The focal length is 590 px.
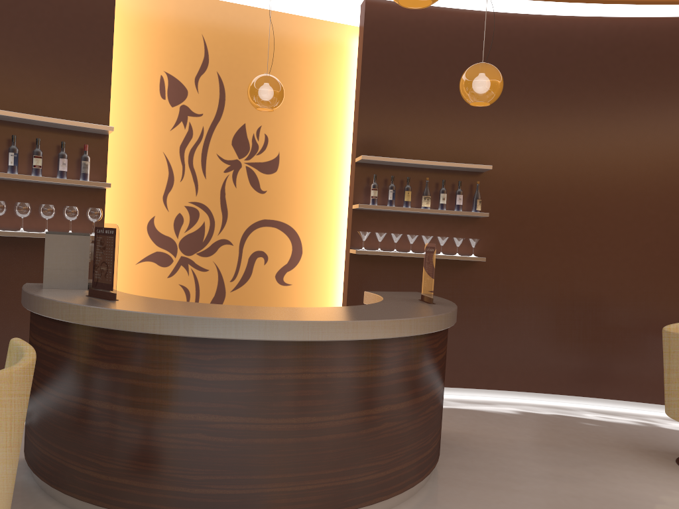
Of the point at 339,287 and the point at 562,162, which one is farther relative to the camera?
the point at 339,287

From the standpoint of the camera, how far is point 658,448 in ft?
15.3

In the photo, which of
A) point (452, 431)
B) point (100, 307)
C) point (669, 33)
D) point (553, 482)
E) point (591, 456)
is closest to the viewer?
point (100, 307)

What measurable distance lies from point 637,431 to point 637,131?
2789 millimetres

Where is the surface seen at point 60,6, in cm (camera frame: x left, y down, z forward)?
(219, -195, 461)

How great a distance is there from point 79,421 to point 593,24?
5.56 m

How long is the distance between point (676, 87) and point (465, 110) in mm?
1988

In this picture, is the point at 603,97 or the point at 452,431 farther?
the point at 603,97

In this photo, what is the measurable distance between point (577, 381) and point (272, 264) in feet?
10.7

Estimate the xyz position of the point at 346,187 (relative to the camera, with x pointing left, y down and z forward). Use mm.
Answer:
(-76, -724, 6393)

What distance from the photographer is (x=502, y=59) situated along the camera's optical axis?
18.8ft

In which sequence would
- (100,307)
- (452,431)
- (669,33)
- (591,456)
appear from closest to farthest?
1. (100,307)
2. (591,456)
3. (452,431)
4. (669,33)

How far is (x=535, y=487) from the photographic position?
12.3 feet

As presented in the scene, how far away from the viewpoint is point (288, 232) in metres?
6.20

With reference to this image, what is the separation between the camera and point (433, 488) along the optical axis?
3635 mm

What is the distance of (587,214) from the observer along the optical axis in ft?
18.8

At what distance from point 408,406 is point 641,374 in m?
3.47

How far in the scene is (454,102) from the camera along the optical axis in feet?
18.8

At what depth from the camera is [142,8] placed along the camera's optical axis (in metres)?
5.62

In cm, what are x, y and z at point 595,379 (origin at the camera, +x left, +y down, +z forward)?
(-251, 122, 575)

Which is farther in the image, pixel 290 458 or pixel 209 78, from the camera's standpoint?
pixel 209 78

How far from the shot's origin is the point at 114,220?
5.63m

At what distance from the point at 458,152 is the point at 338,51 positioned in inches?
68.7
